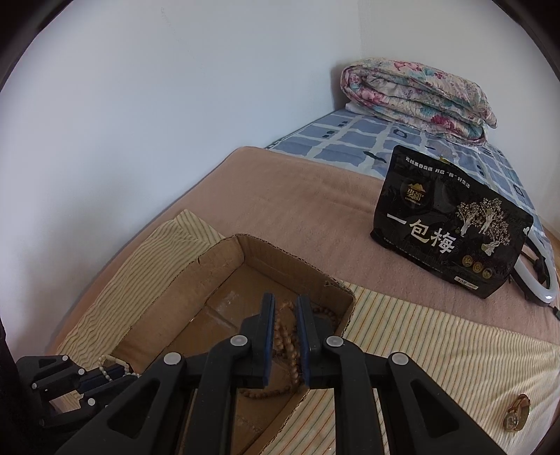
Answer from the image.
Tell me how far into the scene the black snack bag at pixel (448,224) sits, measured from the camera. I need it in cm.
Around 22.4 centimetres.

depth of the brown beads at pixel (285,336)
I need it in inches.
Looks like 8.7 inches.

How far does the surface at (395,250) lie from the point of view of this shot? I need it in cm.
I'd estimate 29.4 centimetres.

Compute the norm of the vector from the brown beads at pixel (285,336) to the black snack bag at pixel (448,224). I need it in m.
Close to 0.254 metres.

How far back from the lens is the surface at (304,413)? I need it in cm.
Approximately 16.9 centimetres.

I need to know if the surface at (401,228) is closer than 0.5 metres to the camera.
yep

